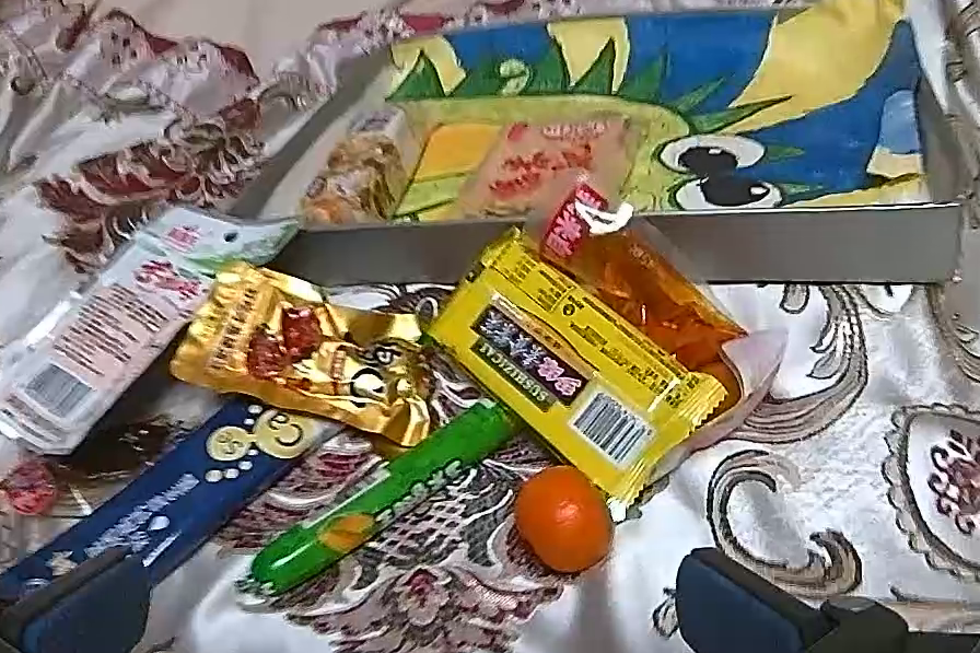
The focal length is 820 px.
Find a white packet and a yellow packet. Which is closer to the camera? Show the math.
White packet: pixel (77, 361), depth ≈ 35.2 cm
Yellow packet: pixel (539, 341), depth ≈ 29.5 cm
Depths: 29.5 < 35.2
Closer to the camera: yellow packet
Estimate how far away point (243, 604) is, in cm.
27.2
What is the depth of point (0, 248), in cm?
43.5
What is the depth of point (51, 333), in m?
0.36
